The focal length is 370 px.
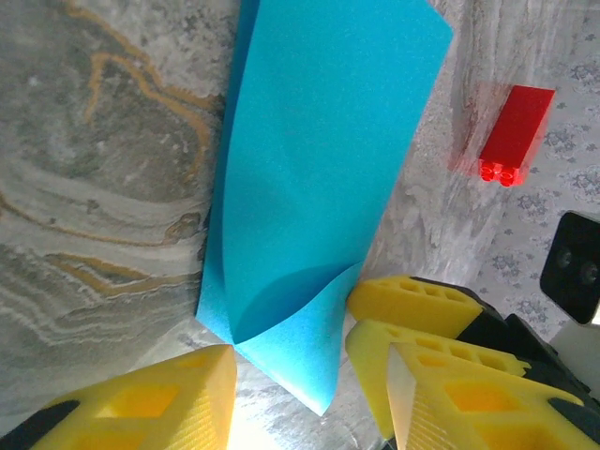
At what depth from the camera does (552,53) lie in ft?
1.40

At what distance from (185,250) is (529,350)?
0.518 ft

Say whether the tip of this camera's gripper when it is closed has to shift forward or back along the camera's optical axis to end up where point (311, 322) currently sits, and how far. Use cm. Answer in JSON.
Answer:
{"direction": "forward", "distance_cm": 5.6}

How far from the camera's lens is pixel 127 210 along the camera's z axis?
73mm

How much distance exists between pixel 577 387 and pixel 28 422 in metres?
0.17

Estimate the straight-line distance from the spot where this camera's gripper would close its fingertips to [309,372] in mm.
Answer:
74

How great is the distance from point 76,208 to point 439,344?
12.8 centimetres

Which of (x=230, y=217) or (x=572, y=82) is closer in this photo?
(x=230, y=217)

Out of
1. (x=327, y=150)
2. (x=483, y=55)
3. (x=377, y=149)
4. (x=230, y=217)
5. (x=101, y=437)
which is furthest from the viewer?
(x=483, y=55)

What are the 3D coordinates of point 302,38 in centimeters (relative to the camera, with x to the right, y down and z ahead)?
(-0.1, -4.6, 9.1)

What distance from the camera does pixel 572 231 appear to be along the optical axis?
17.0cm

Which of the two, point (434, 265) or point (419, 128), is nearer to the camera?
point (419, 128)

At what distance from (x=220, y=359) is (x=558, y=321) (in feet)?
2.24

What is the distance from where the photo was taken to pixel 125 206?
7.2 cm

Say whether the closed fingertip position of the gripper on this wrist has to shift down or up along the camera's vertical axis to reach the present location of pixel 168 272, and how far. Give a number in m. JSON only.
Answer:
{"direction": "up", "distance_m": 0.024}

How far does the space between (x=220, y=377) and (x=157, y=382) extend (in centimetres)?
1.4

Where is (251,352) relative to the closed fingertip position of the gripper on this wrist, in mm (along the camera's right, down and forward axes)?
(-19, 8, 32)

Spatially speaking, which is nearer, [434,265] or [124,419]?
[124,419]

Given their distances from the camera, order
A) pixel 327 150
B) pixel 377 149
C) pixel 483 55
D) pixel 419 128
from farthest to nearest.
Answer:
pixel 483 55, pixel 419 128, pixel 377 149, pixel 327 150

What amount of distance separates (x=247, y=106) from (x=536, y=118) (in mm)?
300

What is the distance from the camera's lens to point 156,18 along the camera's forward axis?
6.4cm

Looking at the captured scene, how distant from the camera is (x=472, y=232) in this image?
415 mm

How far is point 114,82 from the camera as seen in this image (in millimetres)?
63

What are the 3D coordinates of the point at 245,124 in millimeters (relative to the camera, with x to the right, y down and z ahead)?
(-14, -24, 87)

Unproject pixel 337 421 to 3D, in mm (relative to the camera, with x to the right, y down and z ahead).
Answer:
(23, 134, 251)

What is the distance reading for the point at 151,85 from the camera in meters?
0.07

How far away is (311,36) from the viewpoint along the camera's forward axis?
9.3cm
